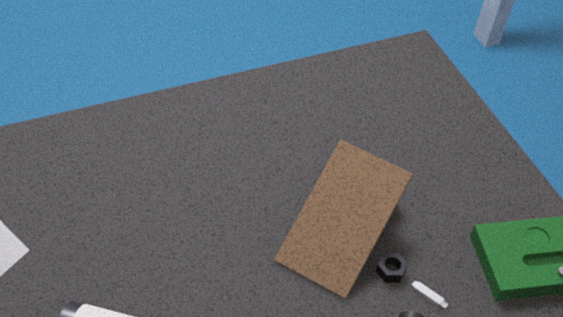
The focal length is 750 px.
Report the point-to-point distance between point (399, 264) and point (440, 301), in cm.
6.6cm.
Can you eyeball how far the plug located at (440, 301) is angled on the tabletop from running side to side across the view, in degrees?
40°.
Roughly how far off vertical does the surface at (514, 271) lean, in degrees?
90°.
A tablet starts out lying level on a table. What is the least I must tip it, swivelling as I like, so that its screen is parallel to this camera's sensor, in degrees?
43°.
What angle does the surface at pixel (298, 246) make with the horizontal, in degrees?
30°.
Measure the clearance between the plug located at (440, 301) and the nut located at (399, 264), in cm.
1.4cm.
